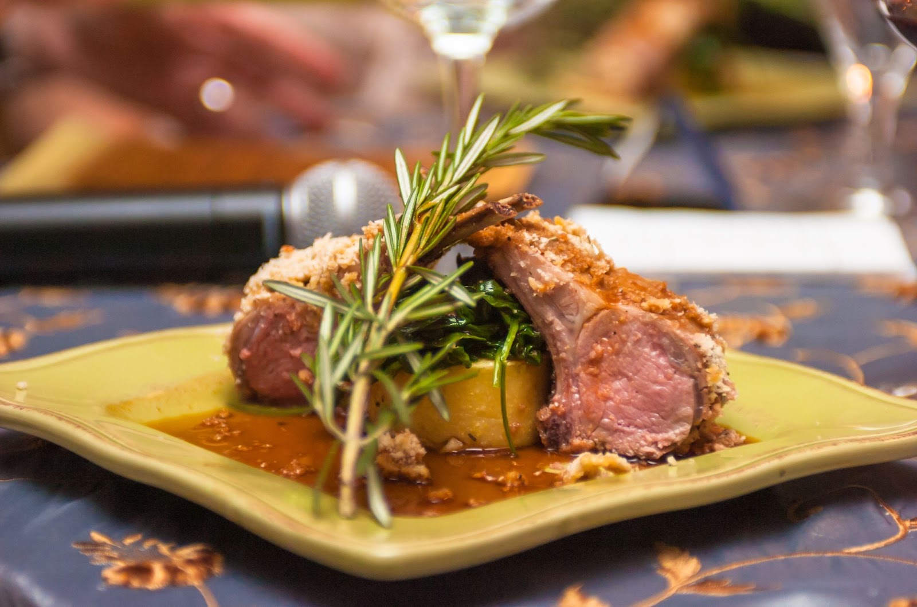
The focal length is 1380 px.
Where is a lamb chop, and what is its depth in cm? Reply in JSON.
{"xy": [297, 322], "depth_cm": 43.9}
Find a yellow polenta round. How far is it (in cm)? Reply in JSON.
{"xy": [486, 409], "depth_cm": 41.8}
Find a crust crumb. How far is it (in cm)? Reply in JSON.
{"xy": [591, 467], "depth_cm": 37.7}
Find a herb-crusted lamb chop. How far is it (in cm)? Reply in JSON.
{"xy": [611, 345], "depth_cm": 41.2}
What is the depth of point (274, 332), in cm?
44.3
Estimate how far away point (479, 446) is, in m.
0.42
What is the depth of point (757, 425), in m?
0.42
